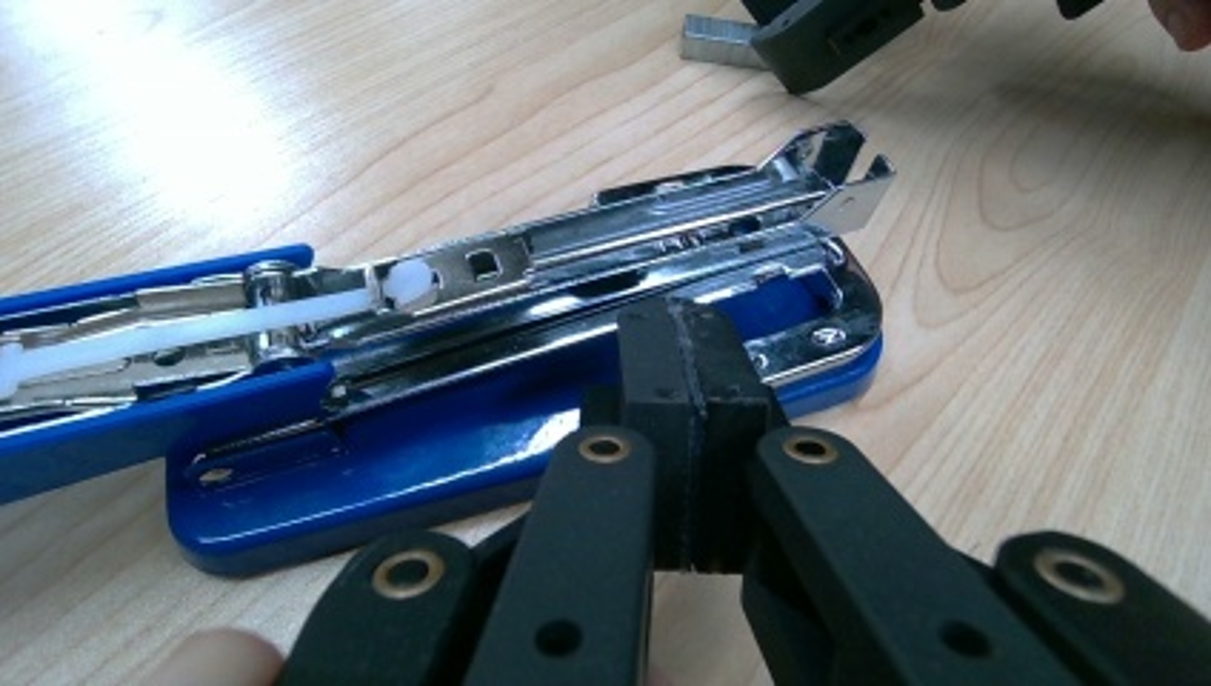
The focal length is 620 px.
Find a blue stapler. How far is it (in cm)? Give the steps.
Location: (349, 398)
Edges: (428, 250), (483, 510)
Apparent size = √((483 − 428)² + (510 − 250)²) = 266 px
Real size ≈ 4.5 cm
Distance from the camera = focal length × real size / apparent size = 620 × 4.5 / 266 = 10.5 cm
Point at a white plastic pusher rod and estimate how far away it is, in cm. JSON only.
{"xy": [112, 347], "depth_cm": 8.4}
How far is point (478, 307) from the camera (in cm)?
9.6
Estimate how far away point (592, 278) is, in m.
0.11
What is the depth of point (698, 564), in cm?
7.9
